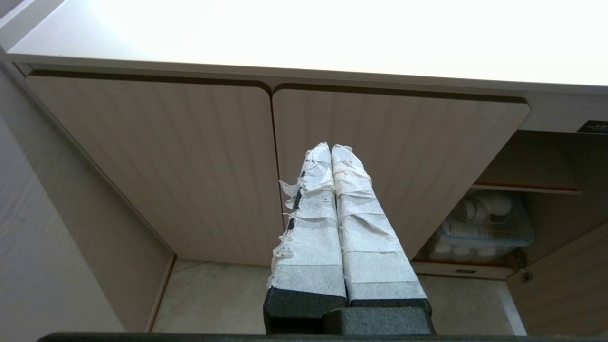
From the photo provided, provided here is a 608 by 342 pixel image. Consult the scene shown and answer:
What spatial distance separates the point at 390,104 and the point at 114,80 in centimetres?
45.7

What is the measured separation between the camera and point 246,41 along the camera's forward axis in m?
0.51

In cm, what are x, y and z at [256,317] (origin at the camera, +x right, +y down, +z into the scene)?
(-18.2, 53.7, 118.7)

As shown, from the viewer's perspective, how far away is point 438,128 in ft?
1.77

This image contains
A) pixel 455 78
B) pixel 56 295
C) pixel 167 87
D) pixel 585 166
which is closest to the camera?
pixel 455 78

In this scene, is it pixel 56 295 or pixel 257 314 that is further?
pixel 257 314

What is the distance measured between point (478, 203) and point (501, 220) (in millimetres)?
102

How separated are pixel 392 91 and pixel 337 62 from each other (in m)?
0.10

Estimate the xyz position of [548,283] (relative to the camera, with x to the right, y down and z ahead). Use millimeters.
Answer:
(780, 337, 975)

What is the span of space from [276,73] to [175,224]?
705mm

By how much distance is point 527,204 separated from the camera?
107.6cm

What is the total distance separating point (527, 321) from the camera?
107.4 centimetres

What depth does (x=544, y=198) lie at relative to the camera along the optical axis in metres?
1.00

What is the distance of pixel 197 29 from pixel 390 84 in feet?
1.11

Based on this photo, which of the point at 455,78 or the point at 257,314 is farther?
the point at 257,314

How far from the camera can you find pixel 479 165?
609 millimetres

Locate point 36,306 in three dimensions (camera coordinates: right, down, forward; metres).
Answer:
(-0.584, 0.282, 0.674)

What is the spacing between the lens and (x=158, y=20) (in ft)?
1.77

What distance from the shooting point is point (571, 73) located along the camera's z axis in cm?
46.3

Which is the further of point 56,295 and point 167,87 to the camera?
point 56,295

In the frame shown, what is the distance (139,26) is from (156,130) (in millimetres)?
186

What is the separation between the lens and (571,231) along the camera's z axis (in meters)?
0.89

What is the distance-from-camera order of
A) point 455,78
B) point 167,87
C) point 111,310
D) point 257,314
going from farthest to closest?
point 257,314 → point 111,310 → point 167,87 → point 455,78
